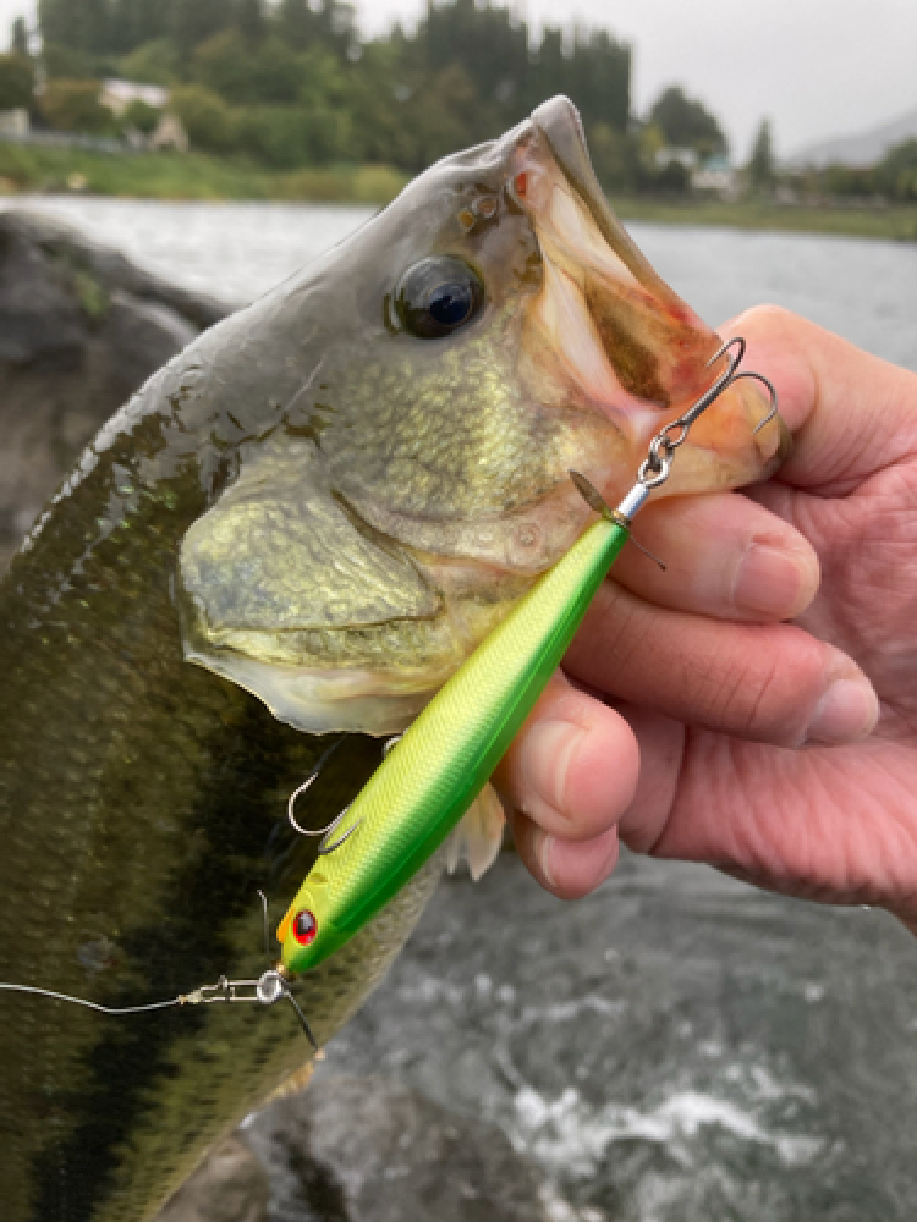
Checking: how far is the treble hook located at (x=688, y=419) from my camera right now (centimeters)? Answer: approx. 18.1 centimeters
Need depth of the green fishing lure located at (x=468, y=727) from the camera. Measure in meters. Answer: approx. 0.176 meters
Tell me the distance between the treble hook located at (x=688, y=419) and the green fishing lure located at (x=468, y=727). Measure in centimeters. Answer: approx. 5.5 centimeters
